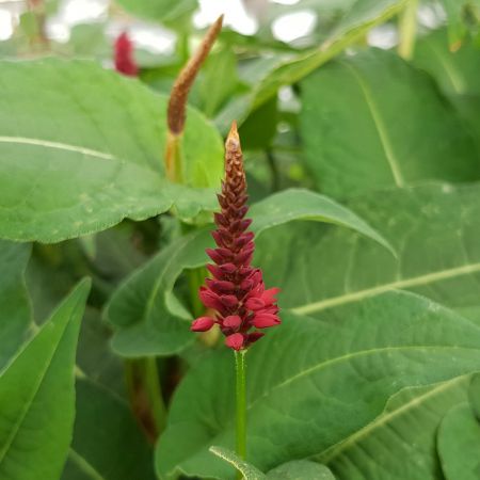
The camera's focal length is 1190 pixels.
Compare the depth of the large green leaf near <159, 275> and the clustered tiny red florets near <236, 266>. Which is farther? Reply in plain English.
Of the large green leaf near <159, 275> and the clustered tiny red florets near <236, 266>, the more distant from the viewpoint is the large green leaf.

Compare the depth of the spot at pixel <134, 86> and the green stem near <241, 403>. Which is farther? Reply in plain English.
Of the spot at pixel <134, 86> and the green stem near <241, 403>, the more distant from the viewpoint is the spot at pixel <134, 86>.

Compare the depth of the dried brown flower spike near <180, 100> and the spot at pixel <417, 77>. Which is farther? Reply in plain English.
Of the dried brown flower spike near <180, 100> and the spot at pixel <417, 77>, the more distant from the viewpoint is the spot at pixel <417, 77>.

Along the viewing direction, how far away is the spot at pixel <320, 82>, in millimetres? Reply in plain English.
The z-distance from the camera to the spot at pixel <320, 82> is 513 mm.

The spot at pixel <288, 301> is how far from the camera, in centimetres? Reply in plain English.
From the lens, the spot at pixel <288, 301> is about 44.5 cm away.

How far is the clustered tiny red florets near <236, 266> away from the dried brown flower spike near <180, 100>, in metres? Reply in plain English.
Between the clustered tiny red florets near <236, 266> and the dried brown flower spike near <180, 100>, the distance is 0.090 m.

